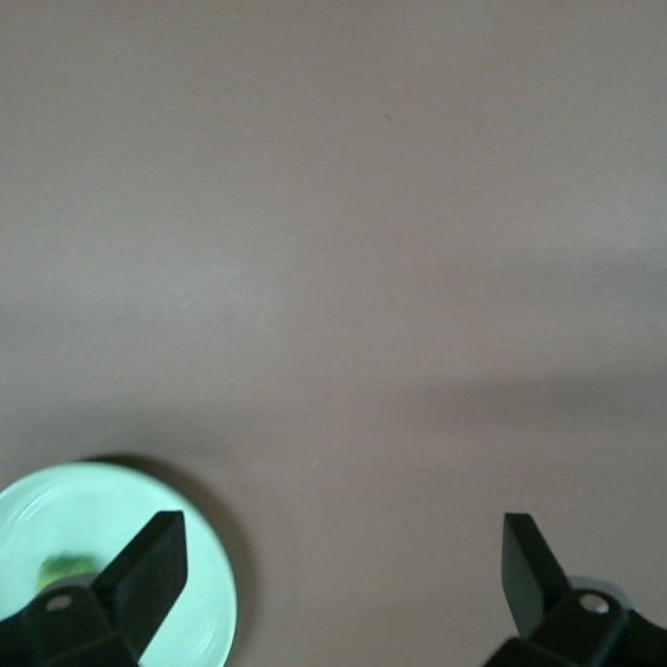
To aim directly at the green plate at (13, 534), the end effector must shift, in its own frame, down.
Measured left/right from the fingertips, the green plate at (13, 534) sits 0.255 meters to the left.
